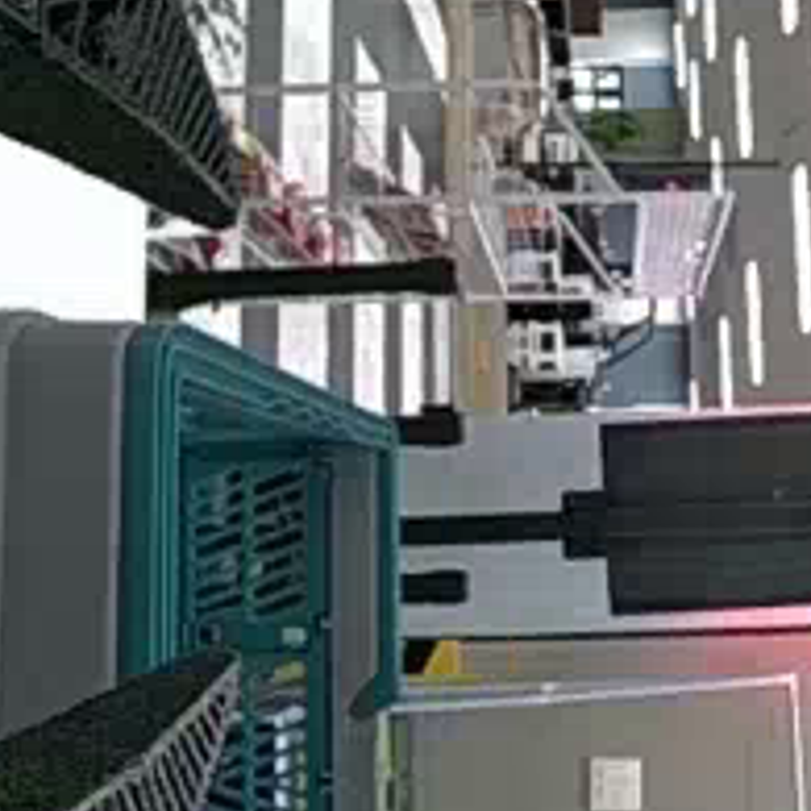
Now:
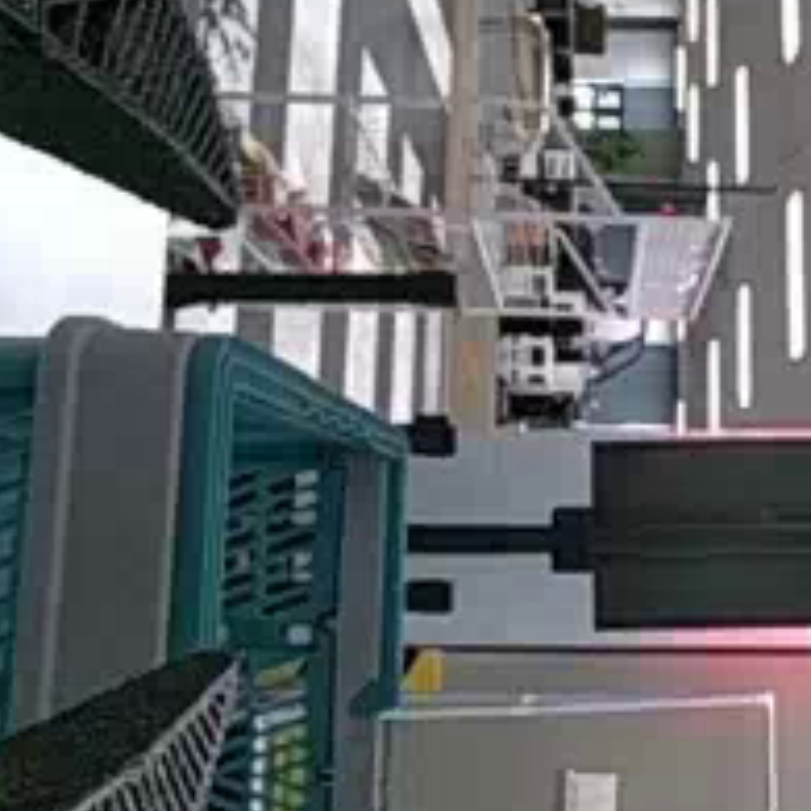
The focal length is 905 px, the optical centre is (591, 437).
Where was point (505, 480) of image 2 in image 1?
[513, 467]
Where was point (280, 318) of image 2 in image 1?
[285, 315]
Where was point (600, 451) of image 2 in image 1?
[608, 433]
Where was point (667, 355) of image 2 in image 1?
[678, 335]
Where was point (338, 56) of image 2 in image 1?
[331, 46]
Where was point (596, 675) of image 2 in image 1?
[616, 661]
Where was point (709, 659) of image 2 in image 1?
[729, 640]
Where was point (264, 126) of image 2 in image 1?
[258, 120]
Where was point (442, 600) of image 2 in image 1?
[457, 591]
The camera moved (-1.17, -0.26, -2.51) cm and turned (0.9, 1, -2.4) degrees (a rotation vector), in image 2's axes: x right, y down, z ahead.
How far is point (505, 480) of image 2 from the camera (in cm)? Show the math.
Same point in image 1: (513, 467)
Lens distortion: small
Corrected for the turn = (513, 467) rotated by (-0.9, -1, 2.4) degrees = (496, 478)
Shift in x = 496 - 505 = -9 px, too small to triangulate
Depth ≈ 234.3 cm
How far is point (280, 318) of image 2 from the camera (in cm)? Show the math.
Same point in image 1: (285, 315)
Lens distortion: small
Corrected for the turn = (285, 315) rotated by (-0.9, -1, 2.4) degrees = (273, 316)
Shift in x = 273 - 280 = -7 px, too small to triangulate
Depth ≈ 318.1 cm
